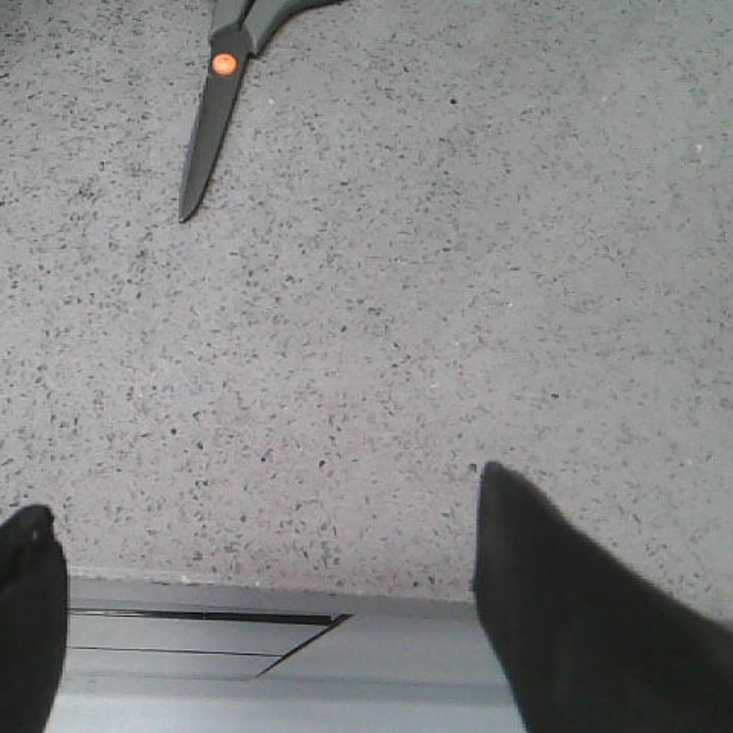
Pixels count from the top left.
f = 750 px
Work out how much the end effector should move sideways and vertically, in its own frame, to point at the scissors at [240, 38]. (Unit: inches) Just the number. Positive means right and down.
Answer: -0.5, -3.2
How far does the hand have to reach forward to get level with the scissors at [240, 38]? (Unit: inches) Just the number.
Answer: 10.2
